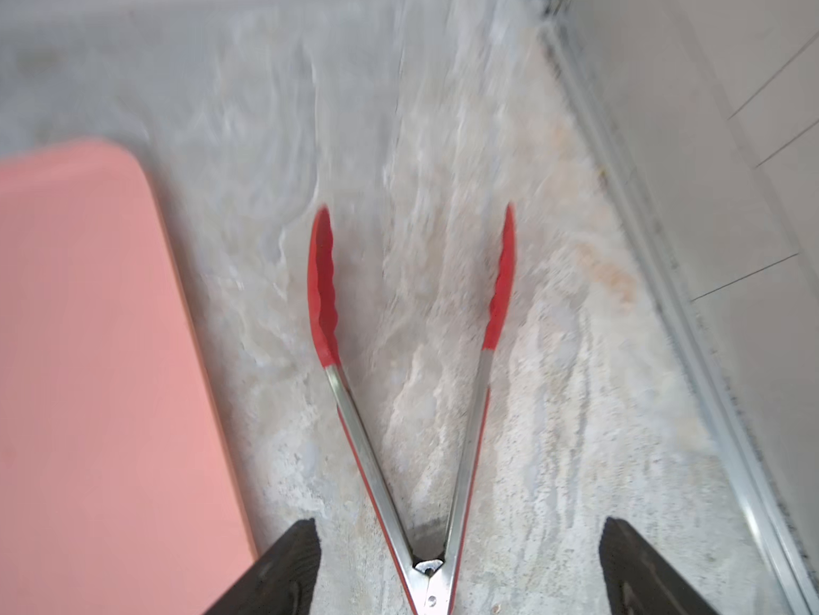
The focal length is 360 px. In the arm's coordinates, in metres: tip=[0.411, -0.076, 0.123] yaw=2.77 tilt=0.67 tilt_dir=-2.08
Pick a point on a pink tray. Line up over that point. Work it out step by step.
Pink tray: at (109, 531)
Where the gripper would land: (430, 471)
Error right in the picture ≈ -0.169 m
Error up in the picture ≈ -0.023 m
Picture right, in the arm's axes = (cos(yaw), sin(yaw)) = (cos(2.77), sin(2.77)) = (-0.932, 0.363)
Picture up, in the arm's axes = (-sin(yaw), cos(yaw)) = (-0.363, -0.932)
Move = error right × picture right + error up × picture up = -0.169 × (-0.932, 0.363) + (-0.023) × (-0.363, -0.932) = (0.166, -0.040) m
Target = tip + move = (0.411, -0.076) + (0.166, -0.040) = (0.577, -0.116) m
Distance to move = √(0.166² + (-0.040)²) = 0.171 m
Lined up already (within 0.02 m)? 0.171 ≥ 0.02, so no
